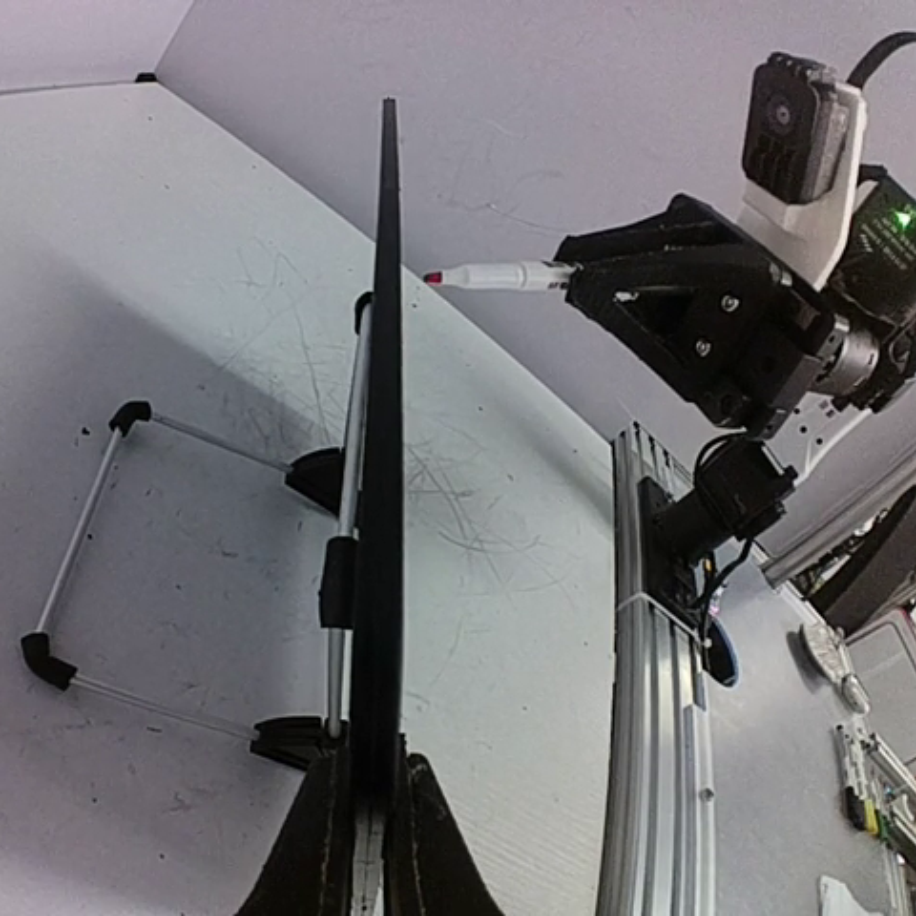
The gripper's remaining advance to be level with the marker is 15.0 centimetres.
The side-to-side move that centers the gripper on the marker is 4.9 centimetres right.
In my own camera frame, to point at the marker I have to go up.
